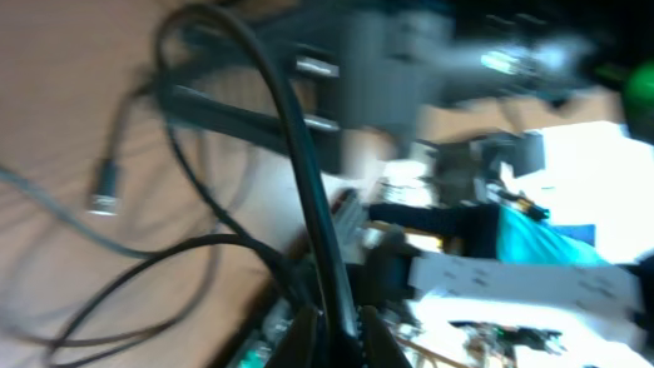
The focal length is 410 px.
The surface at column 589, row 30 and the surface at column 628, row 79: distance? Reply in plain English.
Taking depth into account, the surface at column 589, row 30 and the surface at column 628, row 79 are 0.028 m apart.
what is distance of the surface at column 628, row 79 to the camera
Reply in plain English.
The camera is separated from the surface at column 628, row 79 by 0.173 m.
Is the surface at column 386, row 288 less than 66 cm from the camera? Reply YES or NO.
YES.
